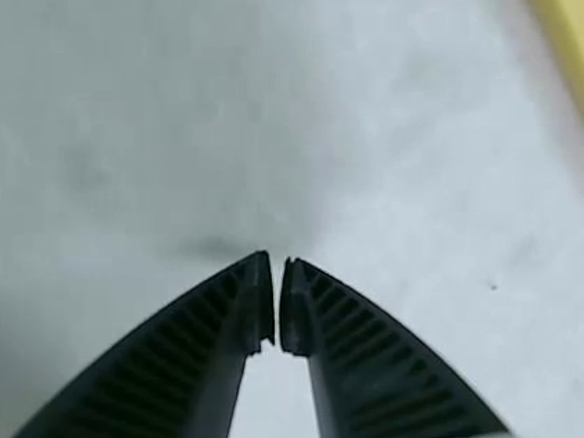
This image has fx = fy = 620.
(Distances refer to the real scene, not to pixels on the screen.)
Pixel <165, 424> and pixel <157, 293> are 5cm apart.
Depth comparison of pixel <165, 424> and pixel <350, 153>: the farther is pixel <350, 153>.
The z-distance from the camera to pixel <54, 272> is 13cm.
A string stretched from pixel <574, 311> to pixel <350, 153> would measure 7cm.
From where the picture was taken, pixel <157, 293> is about 14cm away.
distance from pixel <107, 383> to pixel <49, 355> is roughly 6cm
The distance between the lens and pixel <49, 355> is 14cm.
